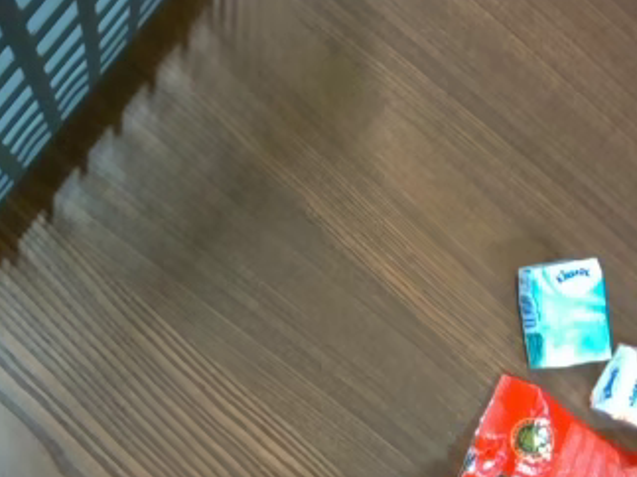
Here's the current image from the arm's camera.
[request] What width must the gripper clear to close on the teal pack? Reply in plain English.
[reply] The real width of the teal pack is roughly 0.056 m.
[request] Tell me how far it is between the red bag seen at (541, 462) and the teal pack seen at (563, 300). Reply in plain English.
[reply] The red bag seen at (541, 462) and the teal pack seen at (563, 300) are 0.115 m apart.
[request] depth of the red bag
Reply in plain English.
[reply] Measured from the camera, the red bag is 0.450 m away.
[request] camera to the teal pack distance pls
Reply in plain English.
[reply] The teal pack lies at roughly 0.444 m from the camera.
